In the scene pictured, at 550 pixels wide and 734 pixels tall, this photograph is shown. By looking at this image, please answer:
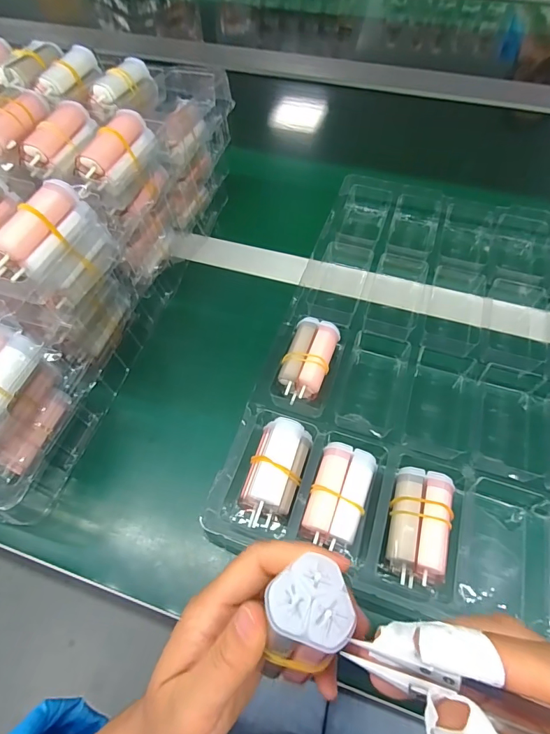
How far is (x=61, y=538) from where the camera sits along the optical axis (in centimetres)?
27.9

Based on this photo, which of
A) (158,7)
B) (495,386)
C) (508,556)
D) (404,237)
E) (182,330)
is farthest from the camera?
(158,7)

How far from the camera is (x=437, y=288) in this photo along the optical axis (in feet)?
1.295

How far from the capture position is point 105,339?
0.339 metres

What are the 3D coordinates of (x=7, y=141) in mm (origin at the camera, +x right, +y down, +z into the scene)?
(-203, -171, 306)

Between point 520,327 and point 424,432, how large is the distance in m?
0.147

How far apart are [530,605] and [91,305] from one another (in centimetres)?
36.2

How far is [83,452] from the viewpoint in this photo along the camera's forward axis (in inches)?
12.13

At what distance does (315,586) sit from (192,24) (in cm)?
137.1

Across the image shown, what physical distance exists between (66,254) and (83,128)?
0.127 m

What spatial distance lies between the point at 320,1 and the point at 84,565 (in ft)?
3.943

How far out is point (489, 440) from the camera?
1.021 feet

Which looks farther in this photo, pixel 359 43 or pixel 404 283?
pixel 359 43

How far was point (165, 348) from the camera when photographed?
0.371 meters

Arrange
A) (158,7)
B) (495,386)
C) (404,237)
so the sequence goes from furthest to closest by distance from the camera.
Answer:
(158,7), (404,237), (495,386)

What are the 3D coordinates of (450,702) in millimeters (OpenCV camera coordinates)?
(55, 105, 125)

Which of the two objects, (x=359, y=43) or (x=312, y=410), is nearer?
(x=312, y=410)

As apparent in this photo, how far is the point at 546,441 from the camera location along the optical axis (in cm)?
30.6

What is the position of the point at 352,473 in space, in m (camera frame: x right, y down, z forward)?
(0.052, 0.071, 0.269)

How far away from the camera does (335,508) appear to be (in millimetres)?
256

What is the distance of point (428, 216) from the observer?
44.6cm

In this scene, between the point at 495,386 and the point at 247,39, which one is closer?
the point at 495,386

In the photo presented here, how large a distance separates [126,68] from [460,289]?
14.56 inches
